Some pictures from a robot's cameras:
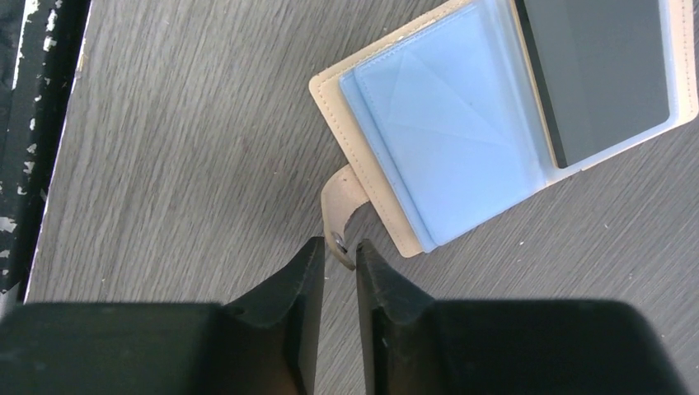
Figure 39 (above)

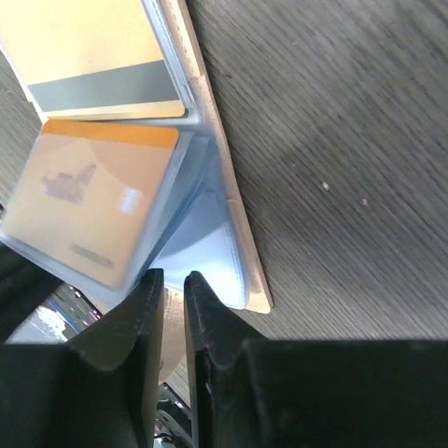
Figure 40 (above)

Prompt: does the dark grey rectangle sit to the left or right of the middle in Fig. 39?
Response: Right

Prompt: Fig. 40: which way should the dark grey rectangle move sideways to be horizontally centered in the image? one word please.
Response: Right

